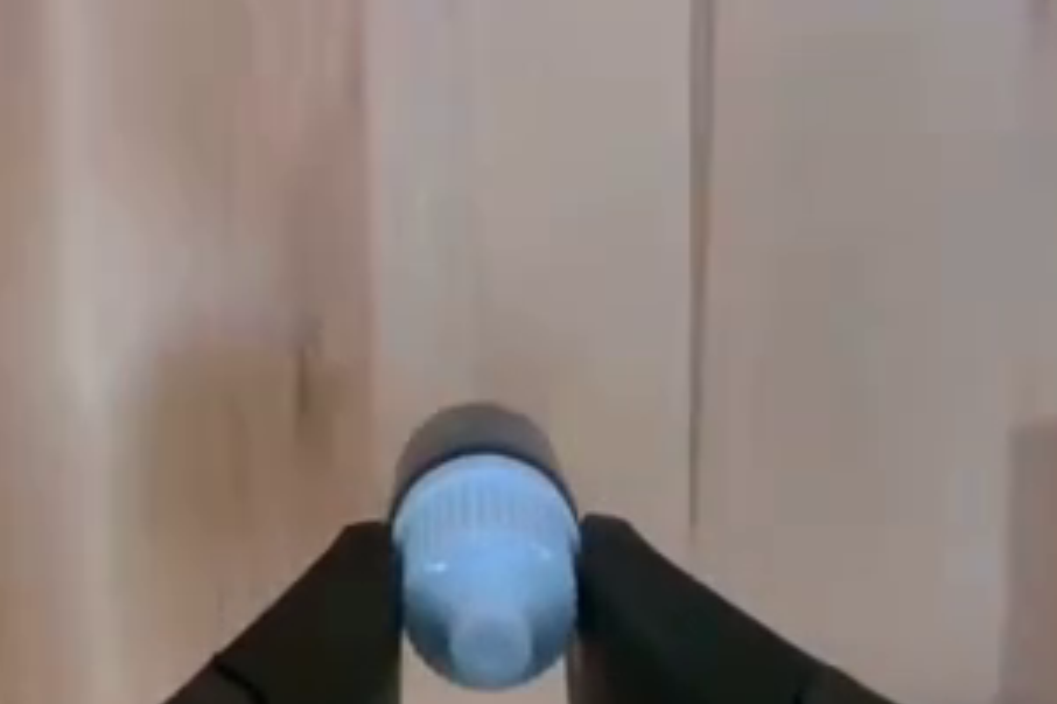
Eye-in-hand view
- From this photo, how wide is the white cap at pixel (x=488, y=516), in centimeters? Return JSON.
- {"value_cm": 1.4}
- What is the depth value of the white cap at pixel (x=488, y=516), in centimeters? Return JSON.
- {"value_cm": 9.7}
